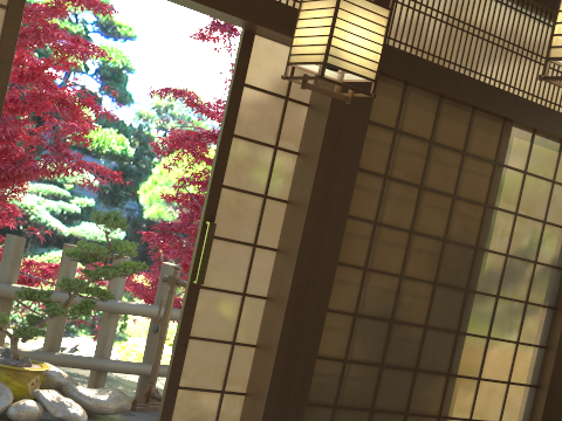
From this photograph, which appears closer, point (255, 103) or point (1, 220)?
point (255, 103)

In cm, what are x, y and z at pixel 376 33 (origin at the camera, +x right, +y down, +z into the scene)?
(31, -58, 343)

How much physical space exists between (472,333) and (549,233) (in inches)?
32.6

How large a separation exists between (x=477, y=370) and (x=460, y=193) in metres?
1.07

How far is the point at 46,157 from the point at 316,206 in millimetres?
2952

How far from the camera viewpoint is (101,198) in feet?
37.0

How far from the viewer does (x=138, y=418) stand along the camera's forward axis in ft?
23.1

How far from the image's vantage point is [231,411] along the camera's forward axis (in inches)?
206

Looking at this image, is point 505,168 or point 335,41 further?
point 505,168

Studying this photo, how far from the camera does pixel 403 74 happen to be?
5359 millimetres

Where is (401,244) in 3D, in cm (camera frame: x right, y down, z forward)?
(65, 19, 558)

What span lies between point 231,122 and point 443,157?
1294mm

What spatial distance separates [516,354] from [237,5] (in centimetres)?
278

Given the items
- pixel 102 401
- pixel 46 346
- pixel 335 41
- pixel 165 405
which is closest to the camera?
pixel 335 41

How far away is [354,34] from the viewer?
3386 mm

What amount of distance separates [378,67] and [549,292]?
10.7ft

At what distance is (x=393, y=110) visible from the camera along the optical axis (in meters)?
5.46

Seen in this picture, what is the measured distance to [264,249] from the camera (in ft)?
17.2

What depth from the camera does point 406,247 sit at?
5.60 m

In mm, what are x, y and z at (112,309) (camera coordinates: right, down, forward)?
(-1198, 713, 7544)

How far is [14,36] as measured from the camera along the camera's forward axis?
446cm

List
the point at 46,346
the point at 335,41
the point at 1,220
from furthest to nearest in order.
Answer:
the point at 1,220
the point at 46,346
the point at 335,41

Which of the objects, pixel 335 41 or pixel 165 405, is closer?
pixel 335 41
